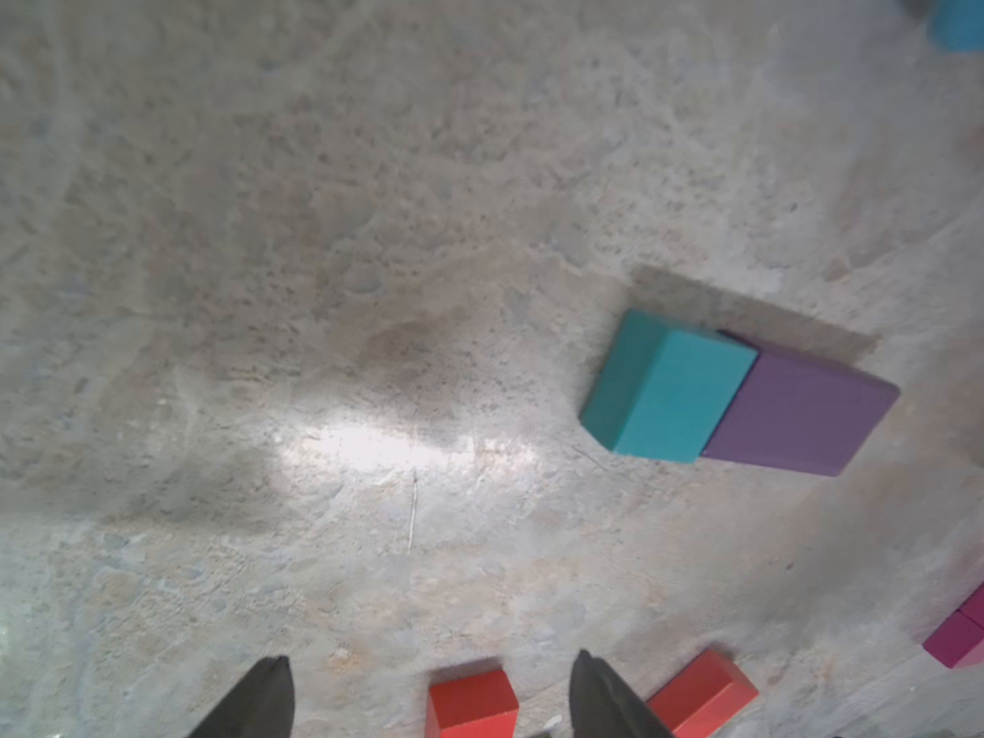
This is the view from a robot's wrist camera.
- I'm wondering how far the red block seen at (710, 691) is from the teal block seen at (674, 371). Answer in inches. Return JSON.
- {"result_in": 6.4}
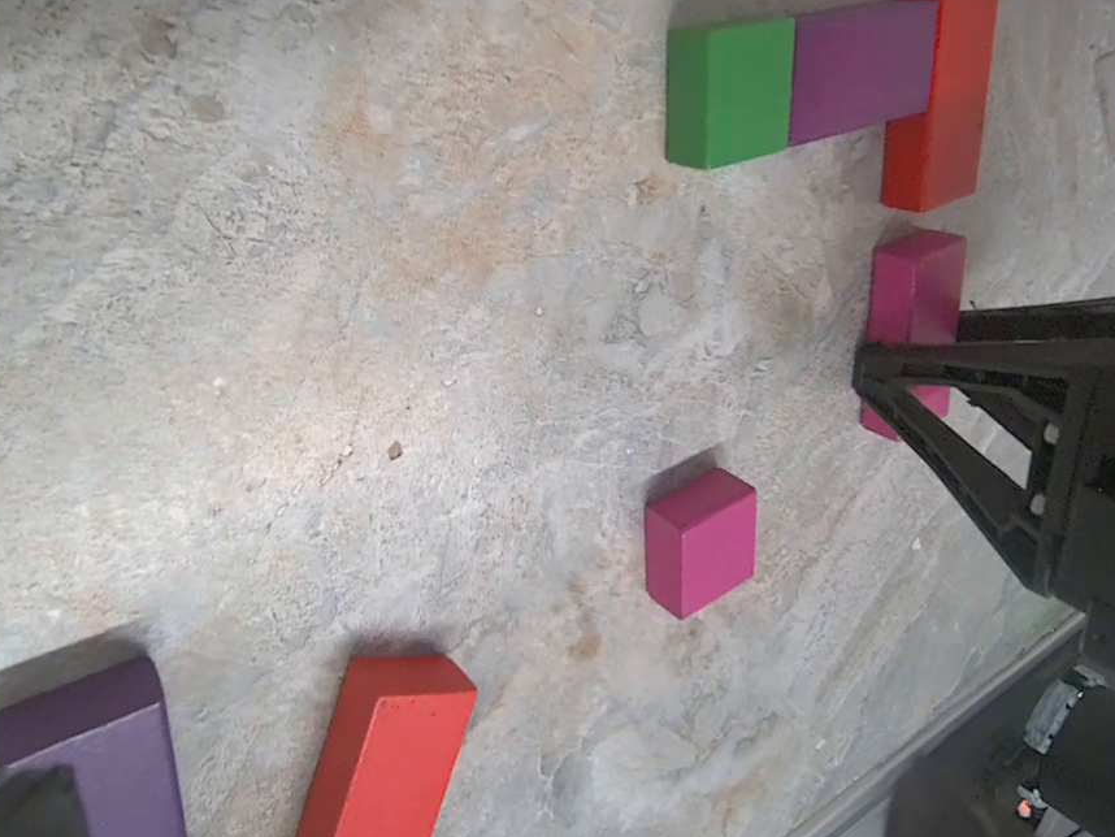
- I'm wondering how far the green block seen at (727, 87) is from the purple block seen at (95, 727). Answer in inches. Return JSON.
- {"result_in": 7.0}
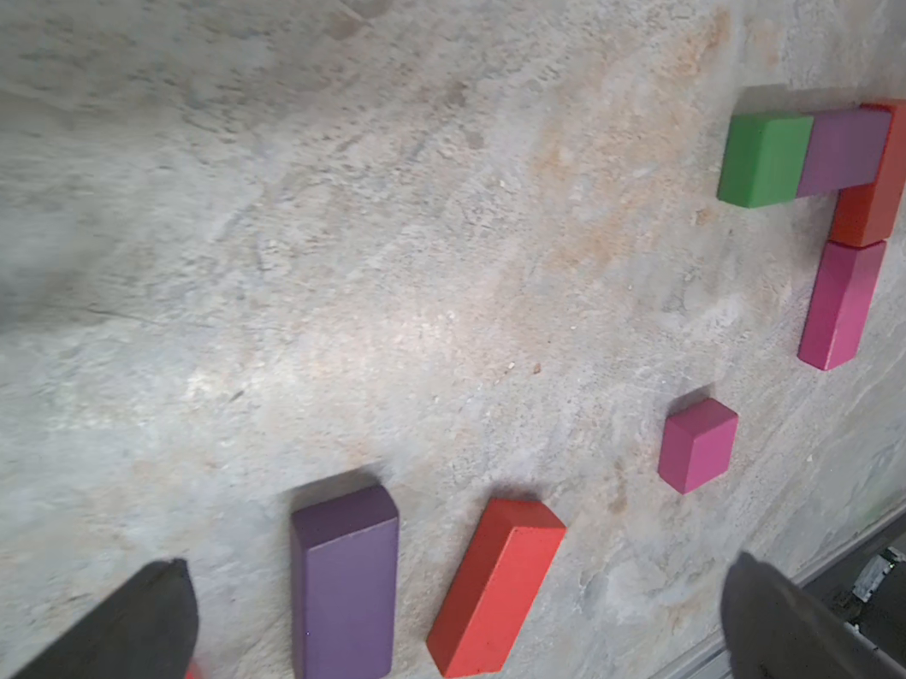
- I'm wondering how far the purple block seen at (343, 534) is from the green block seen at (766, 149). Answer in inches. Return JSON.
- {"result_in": 7.2}
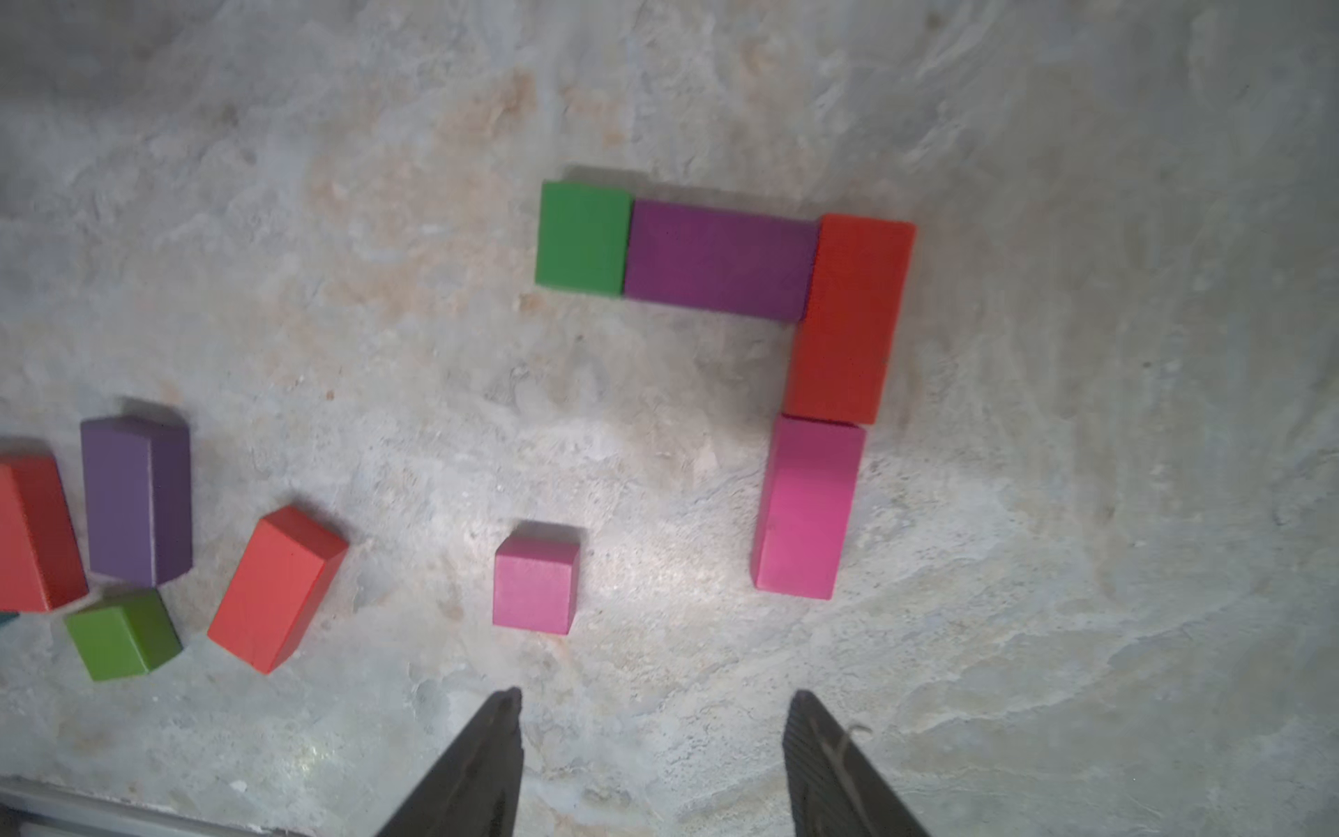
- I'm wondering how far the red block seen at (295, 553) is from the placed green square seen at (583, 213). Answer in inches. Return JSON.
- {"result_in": 6.5}
